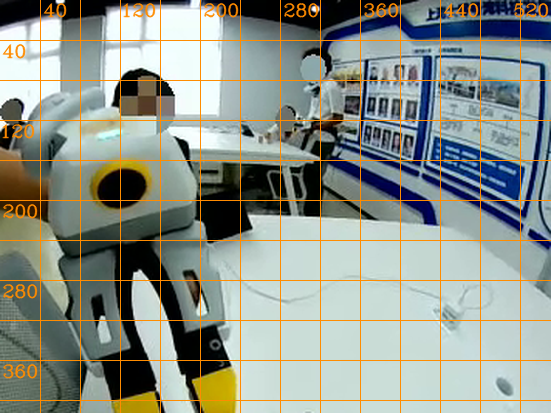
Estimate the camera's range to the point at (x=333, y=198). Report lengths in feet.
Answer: About 15 feet.
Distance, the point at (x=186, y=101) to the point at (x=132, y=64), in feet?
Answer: About 3 feet.
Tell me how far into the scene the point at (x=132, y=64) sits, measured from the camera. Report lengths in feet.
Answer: About 13 feet.
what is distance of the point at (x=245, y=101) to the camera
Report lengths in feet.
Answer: About 15 feet.
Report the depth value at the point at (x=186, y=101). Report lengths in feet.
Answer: About 15 feet.
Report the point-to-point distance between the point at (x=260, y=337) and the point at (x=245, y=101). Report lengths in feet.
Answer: About 15 feet.
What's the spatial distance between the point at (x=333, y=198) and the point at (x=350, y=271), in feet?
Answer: About 13 feet.
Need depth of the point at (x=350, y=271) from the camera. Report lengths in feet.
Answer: About 2 feet.
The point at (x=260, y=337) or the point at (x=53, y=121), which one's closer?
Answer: The point at (x=53, y=121).
